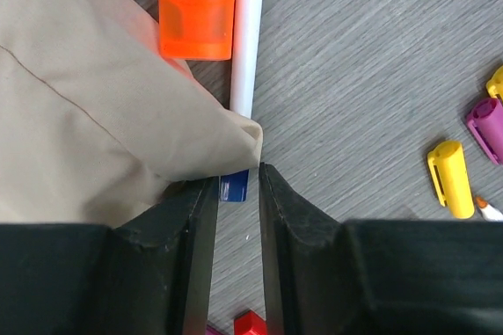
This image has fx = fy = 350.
<question>does the gripper need to shift left to line up with the yellow cap at (447,178)
Return a boolean.</question>
<answer>False</answer>
<question>does the gripper need to shift left to line up with the orange cap at (194,8)
Return a boolean.</question>
<answer>True</answer>
<question>does the gripper need to shift left to line up with the crumpled beige cloth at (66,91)
Return a boolean.</question>
<answer>True</answer>
<question>does the gripper need to shift left to line up with the purple cap at (492,122)
Return a boolean.</question>
<answer>False</answer>
<question>How far are the pincers' tips from the thin white-barrelled pen, in cm?</question>
<answer>Roughly 5.8 cm</answer>
<question>How far is the red cap at (251,324) from where the fingertips are, in cm?</question>
<answer>Roughly 10.2 cm</answer>
<question>Distance the end effector must still advance to come level with the orange cap at (194,8), in cm?</question>
<answer>Roughly 2.2 cm</answer>
<question>fingertips to the purple cap at (492,122), forward component along the tool axis only, in cm?</question>
<answer>Roughly 1.3 cm</answer>
